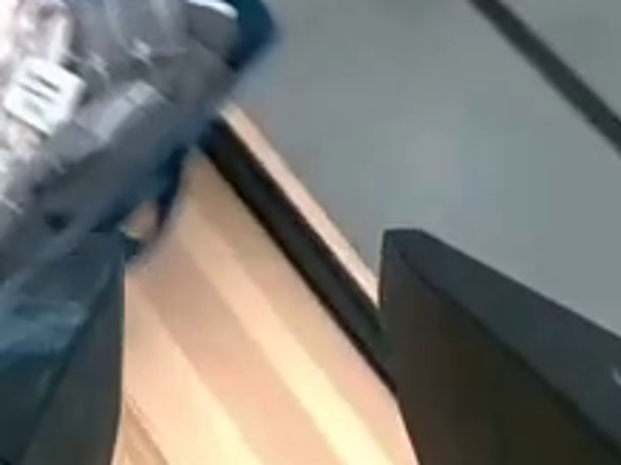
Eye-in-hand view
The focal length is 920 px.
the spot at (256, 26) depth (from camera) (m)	0.53
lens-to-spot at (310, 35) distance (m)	1.68
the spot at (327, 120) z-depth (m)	1.59
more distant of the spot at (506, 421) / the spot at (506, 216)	spot at (506, 216)
